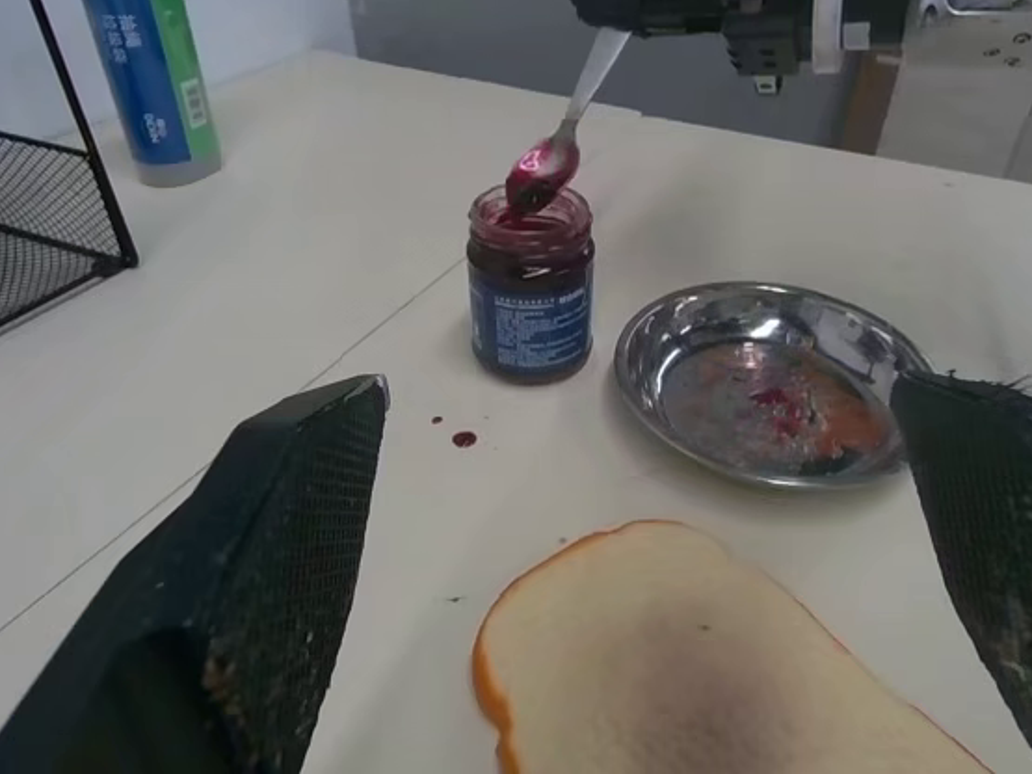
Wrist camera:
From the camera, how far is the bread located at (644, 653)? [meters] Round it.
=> Roughly 0.23 m.
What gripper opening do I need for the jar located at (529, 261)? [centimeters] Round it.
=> My estimate is 5 cm.
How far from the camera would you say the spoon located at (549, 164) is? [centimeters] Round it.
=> Roughly 30 cm.
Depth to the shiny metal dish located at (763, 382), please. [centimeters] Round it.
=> It's about 34 cm away.
